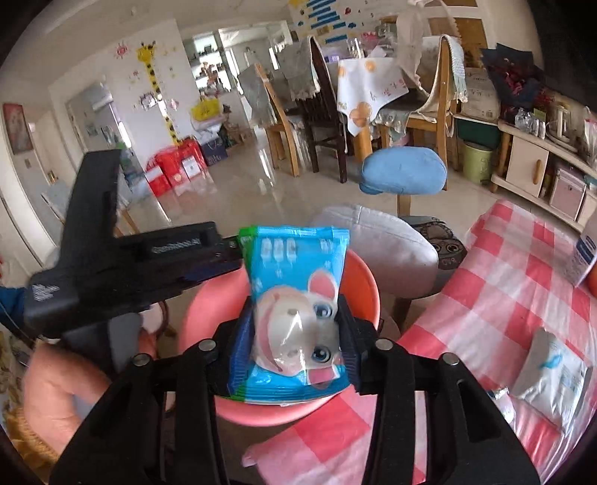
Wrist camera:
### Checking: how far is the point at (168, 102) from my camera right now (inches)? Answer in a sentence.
Measured from the camera, the point at (168, 102) is 87.5 in away.

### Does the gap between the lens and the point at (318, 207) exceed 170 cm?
No.

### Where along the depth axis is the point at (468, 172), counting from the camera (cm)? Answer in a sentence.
In camera coordinates, the point at (468, 172) has a depth of 112.5 cm.

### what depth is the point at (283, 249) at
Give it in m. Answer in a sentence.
The z-distance from the camera to the point at (283, 249) is 0.116 m.

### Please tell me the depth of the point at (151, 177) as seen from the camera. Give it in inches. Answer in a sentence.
Relative to the camera, the point at (151, 177) sits at a depth of 88.9 in.

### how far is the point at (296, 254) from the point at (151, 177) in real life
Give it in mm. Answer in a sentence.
In the real scene, the point at (151, 177) and the point at (296, 254) are separated by 2856 mm, point to point.

